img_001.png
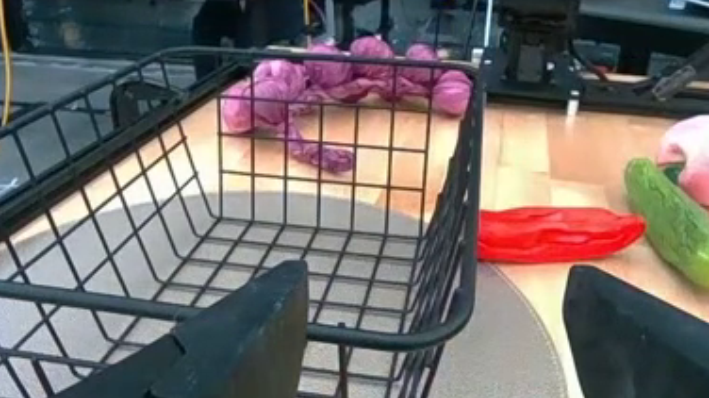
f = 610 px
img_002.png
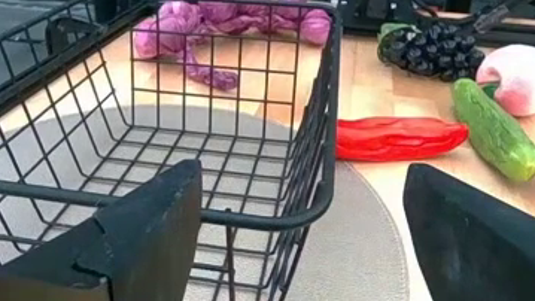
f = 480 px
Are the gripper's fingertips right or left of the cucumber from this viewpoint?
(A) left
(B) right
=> A
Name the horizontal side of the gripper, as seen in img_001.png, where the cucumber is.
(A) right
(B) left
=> A
